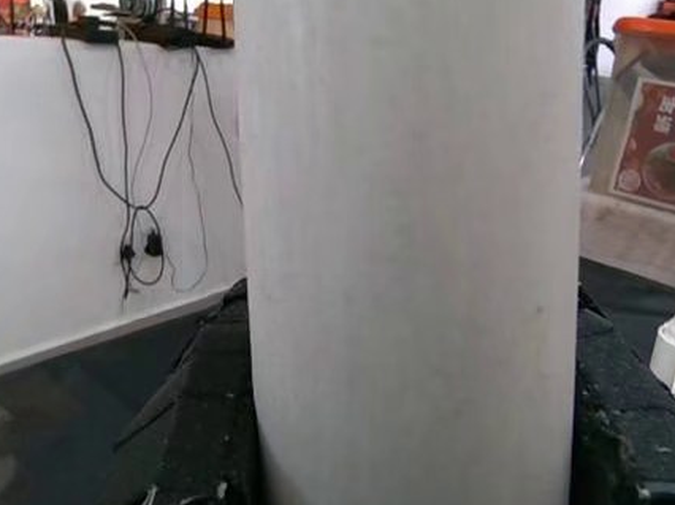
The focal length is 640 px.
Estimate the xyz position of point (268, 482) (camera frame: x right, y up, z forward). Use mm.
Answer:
(-7, -23, 65)

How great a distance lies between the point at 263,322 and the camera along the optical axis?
64mm

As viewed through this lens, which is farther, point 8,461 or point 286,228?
point 8,461

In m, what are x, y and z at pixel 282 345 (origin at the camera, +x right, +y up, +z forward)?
(-0.005, -0.009, 0.061)

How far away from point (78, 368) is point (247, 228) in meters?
0.464

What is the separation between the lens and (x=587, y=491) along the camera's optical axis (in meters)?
0.064

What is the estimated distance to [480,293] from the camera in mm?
57

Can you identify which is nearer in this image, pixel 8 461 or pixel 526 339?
pixel 526 339

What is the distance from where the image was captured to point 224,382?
0.070m

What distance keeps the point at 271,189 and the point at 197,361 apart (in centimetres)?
2.5

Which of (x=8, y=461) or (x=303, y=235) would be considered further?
(x=8, y=461)

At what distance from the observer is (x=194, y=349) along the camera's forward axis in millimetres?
76

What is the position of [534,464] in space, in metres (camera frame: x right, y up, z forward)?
(0.019, -0.020, 0.062)

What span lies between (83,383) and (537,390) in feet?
1.502

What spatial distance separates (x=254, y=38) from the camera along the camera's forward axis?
0.060 metres

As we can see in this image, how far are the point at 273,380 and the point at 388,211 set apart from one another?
2.1 centimetres

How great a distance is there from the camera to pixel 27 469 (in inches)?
14.77

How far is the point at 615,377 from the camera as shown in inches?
2.71

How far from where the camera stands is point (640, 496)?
0.056 metres

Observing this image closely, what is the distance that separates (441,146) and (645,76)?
1067 mm
